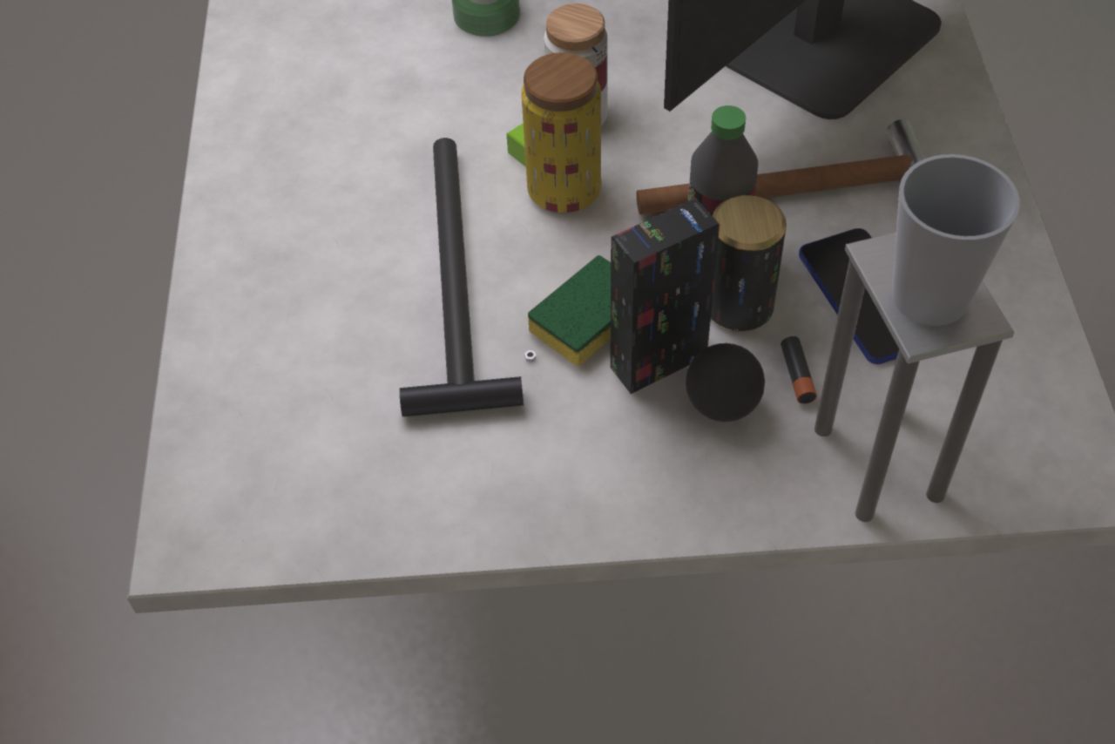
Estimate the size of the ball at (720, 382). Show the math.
Physical span ≈ 6.8 cm
Edge pixels: (685, 382), (764, 382)
Apparent span = 764 - 685 = 79 px
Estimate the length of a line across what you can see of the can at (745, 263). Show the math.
Physical span ≈ 5.7 cm
Edge pixels: (716, 263), (780, 264)
Apparent span = sqrt((780 - 716)^2 + (264 - 263)^2) = 64 px
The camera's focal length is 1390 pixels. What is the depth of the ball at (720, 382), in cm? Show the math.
Depth = focal length * physical span / apparent span = 1390 * 6.8 / 79 = 119.6 cm
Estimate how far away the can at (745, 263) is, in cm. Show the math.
Depth = focal length * physical span / apparent span = 1390 * 5.7 / 64 = 123.8 cm
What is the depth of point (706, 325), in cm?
125.4
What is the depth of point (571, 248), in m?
1.381
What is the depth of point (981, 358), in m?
1.034
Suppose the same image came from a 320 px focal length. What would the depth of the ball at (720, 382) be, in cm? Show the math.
Depth = focal length * physical span / apparent span = 320 * 6.8 / 79 = 27.5 cm
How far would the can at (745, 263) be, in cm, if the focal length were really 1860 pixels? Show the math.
Depth = focal length * physical span / apparent span = 1860 * 5.7 / 64 = 165.7 cm
